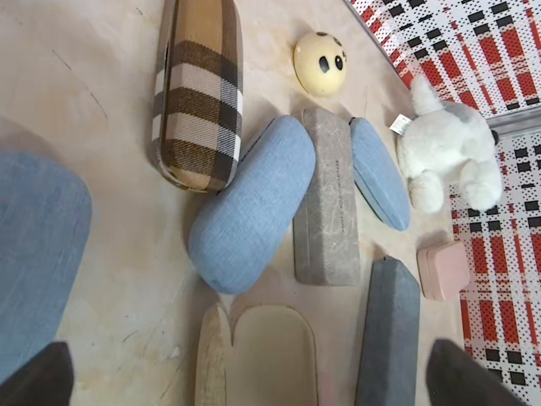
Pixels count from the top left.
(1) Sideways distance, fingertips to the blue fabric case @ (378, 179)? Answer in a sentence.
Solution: The horizontal offset in the image from the tool tip to the blue fabric case @ (378, 179) is 15.5 cm right.
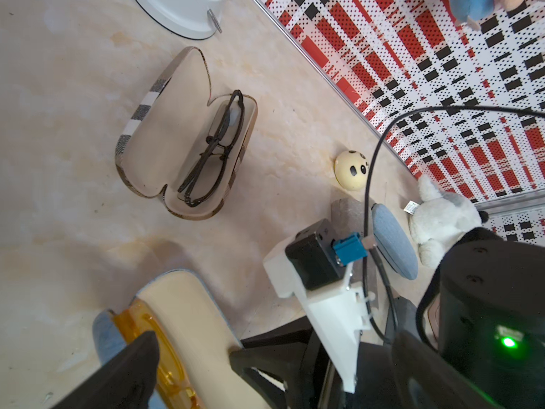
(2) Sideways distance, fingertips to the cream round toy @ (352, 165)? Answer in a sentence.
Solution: The horizontal offset in the image from the tool tip to the cream round toy @ (352, 165) is 13.3 cm right.
